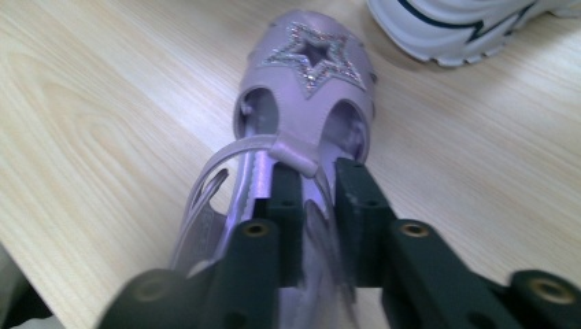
what is distance of point x=129, y=113 to the camera
No need to be exact.
Answer: around 0.18 metres
how far past point x=417, y=247 is point x=177, y=102, depth-wise
No need to be exact.
Answer: around 0.12 metres
Say the depth of point x=426, y=100. No need to be exact.
Answer: around 0.17 metres
the camera and point x=87, y=162 less than 0.09 metres apart? Return a boolean.
Answer: false
Please tell me the depth of point x=458, y=161 as seen from the camera. No need to be exact.
Answer: around 0.16 metres
Tell me how far into the scene point x=104, y=135 sits, measured from the camera. No need to be exact.
Answer: around 0.18 metres
